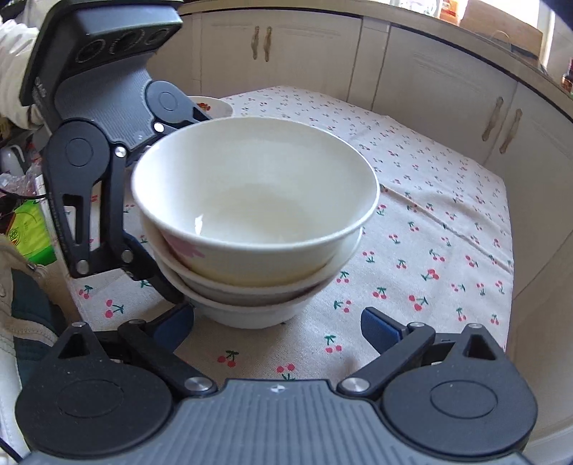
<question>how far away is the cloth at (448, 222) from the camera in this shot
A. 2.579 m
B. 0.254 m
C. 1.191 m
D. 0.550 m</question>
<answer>B. 0.254 m</answer>
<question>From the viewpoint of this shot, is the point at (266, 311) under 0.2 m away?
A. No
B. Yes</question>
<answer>B. Yes</answer>
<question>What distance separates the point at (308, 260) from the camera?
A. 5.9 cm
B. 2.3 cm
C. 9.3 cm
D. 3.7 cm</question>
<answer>C. 9.3 cm</answer>
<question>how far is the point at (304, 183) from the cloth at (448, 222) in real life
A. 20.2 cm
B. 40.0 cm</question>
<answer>A. 20.2 cm</answer>
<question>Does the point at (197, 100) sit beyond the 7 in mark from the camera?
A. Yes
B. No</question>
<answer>A. Yes</answer>
